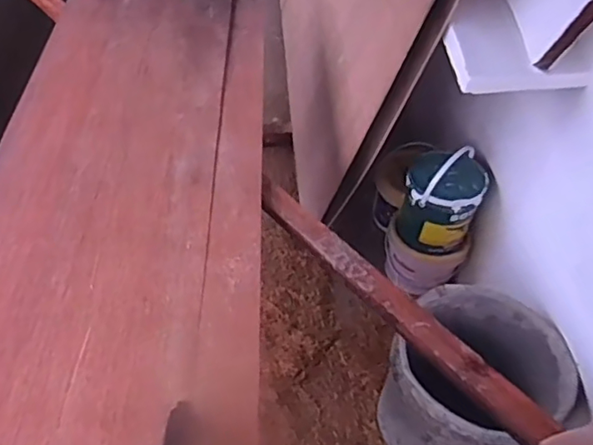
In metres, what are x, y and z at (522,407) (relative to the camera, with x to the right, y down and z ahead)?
(0.329, 0.276, 0.938)

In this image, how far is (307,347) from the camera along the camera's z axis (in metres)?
1.531

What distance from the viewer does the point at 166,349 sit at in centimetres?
91.9

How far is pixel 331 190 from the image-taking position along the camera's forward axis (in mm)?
1577

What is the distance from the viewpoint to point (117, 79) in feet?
4.370

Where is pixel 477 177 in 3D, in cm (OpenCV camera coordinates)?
(41.7, -11.0, 143.3)

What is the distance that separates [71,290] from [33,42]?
1.537 meters

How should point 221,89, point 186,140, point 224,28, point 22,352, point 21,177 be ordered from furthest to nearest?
point 224,28 > point 221,89 > point 186,140 > point 21,177 > point 22,352

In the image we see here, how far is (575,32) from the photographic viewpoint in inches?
38.60

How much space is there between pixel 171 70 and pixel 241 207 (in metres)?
0.483

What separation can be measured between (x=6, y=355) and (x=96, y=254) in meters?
0.244

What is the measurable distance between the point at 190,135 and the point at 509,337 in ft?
2.579

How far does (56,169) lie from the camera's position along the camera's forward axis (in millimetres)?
1134

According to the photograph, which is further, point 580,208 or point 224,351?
point 580,208

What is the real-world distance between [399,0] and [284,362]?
0.924 meters

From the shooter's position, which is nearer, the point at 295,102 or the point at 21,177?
the point at 21,177

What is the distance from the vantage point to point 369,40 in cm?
137.6

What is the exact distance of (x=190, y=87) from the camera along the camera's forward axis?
1340 millimetres

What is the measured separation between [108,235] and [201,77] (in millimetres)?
527

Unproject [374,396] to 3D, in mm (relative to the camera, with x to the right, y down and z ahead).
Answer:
(176, 423, 1441)

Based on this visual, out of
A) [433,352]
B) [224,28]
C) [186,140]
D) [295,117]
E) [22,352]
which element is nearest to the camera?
[22,352]

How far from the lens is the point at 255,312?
972 millimetres

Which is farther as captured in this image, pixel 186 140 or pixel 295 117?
pixel 295 117
